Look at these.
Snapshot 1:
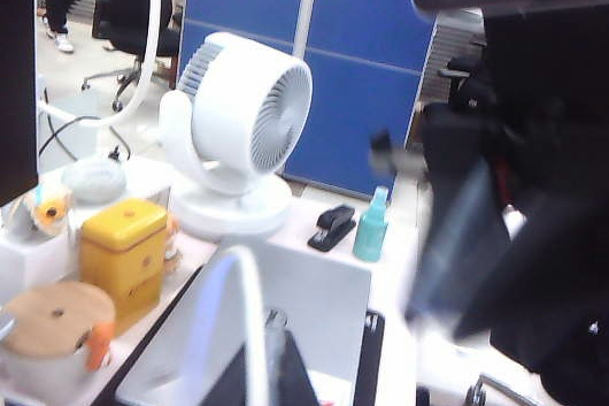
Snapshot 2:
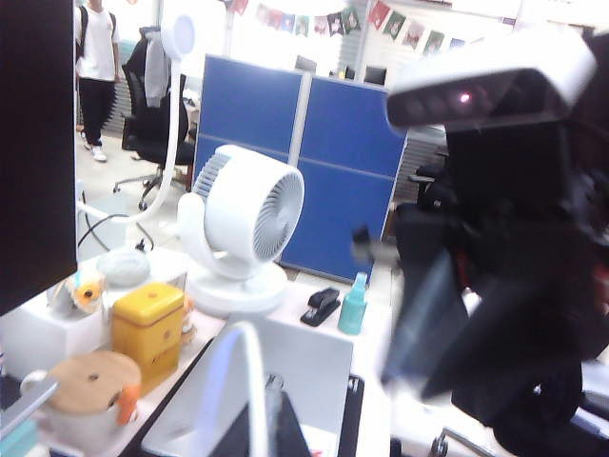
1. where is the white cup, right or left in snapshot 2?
Left.
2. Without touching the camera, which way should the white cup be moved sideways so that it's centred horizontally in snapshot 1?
Right.
